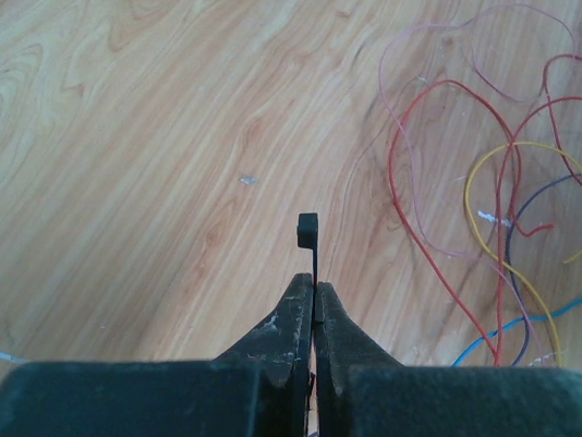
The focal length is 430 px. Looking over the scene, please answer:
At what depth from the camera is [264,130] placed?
23.7cm

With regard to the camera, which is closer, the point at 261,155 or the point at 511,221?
the point at 261,155

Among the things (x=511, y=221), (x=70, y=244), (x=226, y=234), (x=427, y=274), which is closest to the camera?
(x=70, y=244)

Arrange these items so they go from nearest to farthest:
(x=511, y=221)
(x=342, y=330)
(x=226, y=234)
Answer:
(x=342, y=330) < (x=226, y=234) < (x=511, y=221)

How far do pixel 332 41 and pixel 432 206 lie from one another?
0.398 feet

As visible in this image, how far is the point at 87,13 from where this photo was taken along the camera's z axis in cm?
22.6

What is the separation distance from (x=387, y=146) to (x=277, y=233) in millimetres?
93

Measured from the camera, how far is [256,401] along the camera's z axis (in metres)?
0.042

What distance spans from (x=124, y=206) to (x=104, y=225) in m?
0.012

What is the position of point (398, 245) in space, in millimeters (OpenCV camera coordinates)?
(61, 16, 240)

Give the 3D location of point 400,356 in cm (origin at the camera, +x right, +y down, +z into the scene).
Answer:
(5.8, 7.3, 21.9)

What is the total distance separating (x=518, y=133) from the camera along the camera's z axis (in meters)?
0.301

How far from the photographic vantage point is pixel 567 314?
0.263 m

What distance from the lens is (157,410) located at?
1.28 inches

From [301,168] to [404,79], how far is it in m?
0.106

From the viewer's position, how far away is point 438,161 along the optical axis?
0.269 m

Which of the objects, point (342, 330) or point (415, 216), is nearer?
point (342, 330)

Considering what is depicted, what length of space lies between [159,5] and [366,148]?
5.52 inches

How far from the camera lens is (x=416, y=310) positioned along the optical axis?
0.231m

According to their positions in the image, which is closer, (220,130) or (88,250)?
(88,250)

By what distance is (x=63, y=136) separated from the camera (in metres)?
0.203

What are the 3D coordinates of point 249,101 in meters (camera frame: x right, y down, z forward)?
(-0.023, -0.064, 0.239)

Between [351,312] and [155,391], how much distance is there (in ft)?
0.633
